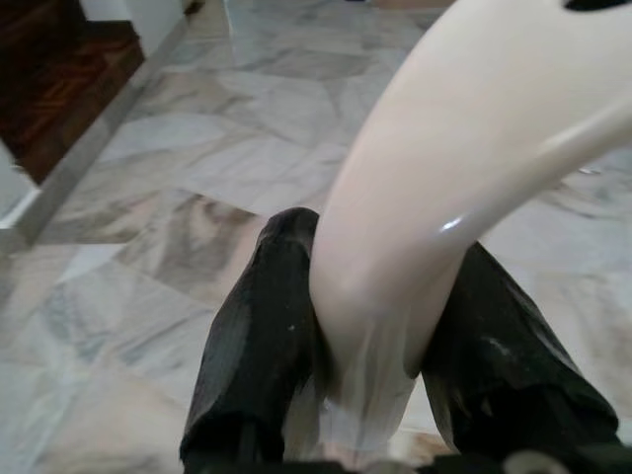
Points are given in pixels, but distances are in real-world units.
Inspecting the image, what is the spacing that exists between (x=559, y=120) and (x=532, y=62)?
0.034ft

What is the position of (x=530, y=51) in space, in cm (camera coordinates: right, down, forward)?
(3.5, -2.9, 6.5)

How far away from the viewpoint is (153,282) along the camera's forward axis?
0.990 metres

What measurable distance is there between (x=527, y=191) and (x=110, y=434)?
930 mm

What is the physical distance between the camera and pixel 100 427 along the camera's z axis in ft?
2.588

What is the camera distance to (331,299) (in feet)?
0.200

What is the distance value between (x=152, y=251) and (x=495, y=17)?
110.7 cm

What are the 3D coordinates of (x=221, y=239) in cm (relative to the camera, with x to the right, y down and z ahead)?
(-25.6, 2.1, 107.9)

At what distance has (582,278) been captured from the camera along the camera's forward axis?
0.920 metres

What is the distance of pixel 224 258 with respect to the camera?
103.1 centimetres

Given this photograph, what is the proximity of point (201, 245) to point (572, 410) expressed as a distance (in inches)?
41.56

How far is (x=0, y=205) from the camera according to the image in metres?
1.033

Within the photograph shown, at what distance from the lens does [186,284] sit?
0.978m

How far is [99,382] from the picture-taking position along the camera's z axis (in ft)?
2.734

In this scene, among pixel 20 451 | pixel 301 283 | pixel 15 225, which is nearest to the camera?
pixel 301 283

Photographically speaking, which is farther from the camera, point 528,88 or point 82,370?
point 82,370

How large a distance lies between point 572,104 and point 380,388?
0.059 metres

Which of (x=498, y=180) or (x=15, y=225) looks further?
(x=15, y=225)

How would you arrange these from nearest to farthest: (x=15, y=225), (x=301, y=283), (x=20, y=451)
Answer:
(x=301, y=283) → (x=20, y=451) → (x=15, y=225)

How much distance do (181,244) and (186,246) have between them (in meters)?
0.018

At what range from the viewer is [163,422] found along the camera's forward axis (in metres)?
0.786

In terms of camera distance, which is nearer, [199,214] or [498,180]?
[498,180]

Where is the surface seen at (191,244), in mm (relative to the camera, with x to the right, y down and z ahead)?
(-337, 35, 1075)
